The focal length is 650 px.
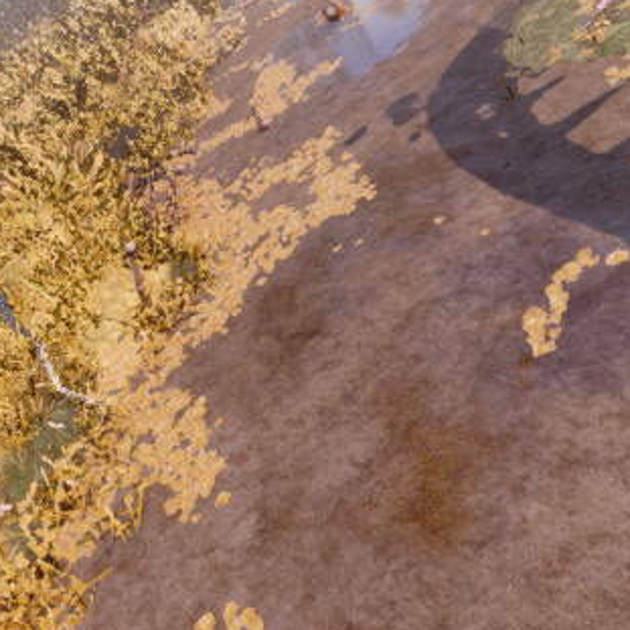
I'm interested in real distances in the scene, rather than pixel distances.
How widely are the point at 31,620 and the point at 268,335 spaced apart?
3553 millimetres

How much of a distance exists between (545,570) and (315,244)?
4.66 metres

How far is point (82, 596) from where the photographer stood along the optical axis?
613 centimetres

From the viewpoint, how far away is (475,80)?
8700 mm

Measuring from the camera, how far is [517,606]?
4.26 meters

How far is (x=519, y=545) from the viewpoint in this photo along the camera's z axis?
14.7 ft

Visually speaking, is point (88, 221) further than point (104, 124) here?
No

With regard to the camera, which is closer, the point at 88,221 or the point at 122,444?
the point at 122,444

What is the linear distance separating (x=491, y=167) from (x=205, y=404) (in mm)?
4059

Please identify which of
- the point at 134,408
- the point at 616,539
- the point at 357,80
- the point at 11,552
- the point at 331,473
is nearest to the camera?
the point at 616,539

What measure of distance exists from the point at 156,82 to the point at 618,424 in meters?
17.0

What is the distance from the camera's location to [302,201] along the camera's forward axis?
8.94m

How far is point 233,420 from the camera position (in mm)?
6659

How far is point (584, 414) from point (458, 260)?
6.97ft

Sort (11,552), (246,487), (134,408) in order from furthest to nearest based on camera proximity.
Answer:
(134,408), (11,552), (246,487)

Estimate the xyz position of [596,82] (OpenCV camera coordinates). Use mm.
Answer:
(3080, -2623, 7277)

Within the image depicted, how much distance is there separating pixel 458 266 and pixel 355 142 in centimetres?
357

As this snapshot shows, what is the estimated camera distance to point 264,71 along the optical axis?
1372 centimetres

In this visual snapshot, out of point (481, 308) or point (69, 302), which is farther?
point (69, 302)

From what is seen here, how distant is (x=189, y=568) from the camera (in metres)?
5.71

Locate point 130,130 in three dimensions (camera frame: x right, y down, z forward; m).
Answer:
(-4.56, -4.57, 15.10)

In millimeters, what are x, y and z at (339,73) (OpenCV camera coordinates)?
(408, -4411, 11400)

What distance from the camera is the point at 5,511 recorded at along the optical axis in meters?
7.16
